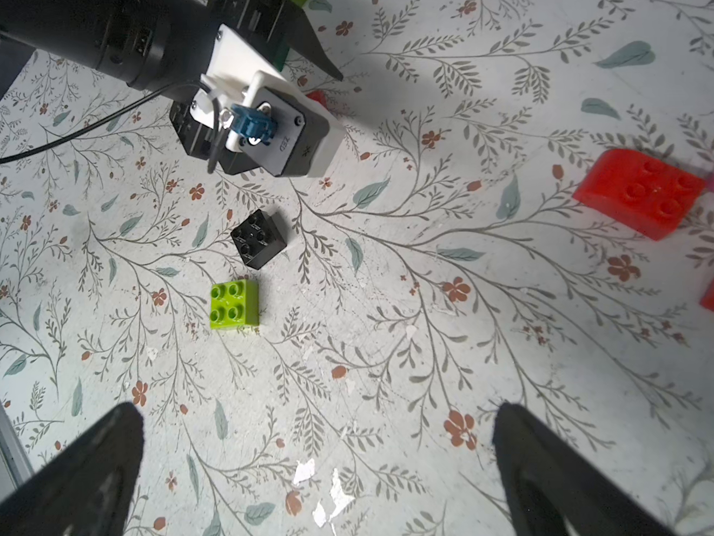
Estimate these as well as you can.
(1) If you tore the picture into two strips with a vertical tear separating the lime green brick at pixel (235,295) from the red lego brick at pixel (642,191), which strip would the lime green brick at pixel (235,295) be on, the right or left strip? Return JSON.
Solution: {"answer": "left"}
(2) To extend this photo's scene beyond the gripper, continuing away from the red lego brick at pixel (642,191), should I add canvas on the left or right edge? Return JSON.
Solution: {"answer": "left"}
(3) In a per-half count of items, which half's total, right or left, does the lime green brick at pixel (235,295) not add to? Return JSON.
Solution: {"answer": "right"}
